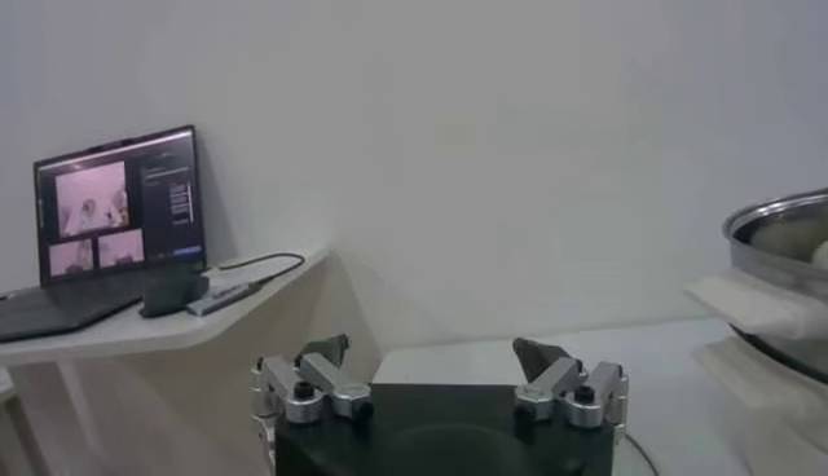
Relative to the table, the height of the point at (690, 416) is 0.0 inches.
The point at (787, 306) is 8.0 inches above the table.
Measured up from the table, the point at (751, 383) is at 5.5 inches.
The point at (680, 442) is 0.0 inches above the table.
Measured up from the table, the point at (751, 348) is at 5.9 inches.
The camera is 13.7 inches above the table.
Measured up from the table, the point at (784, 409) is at 5.3 inches.
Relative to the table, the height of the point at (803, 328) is 7.6 inches.
